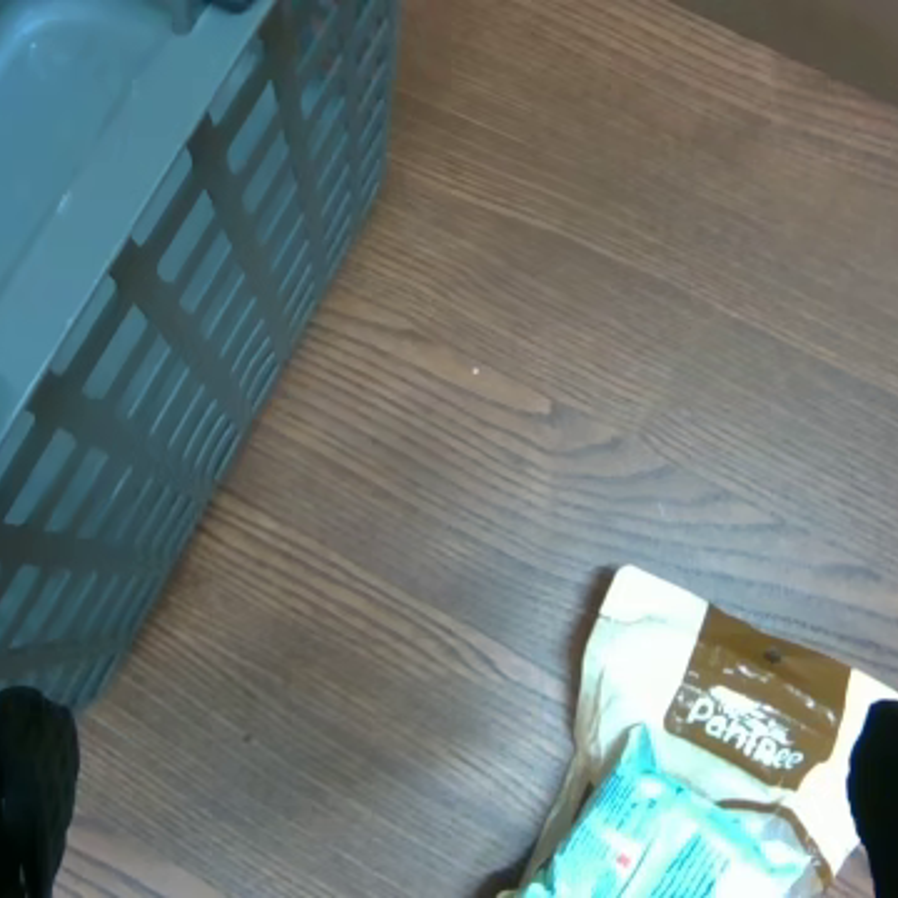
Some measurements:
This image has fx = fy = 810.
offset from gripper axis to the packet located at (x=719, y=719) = 11.6cm right, then 18.8cm down
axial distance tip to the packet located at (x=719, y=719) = 19.4cm
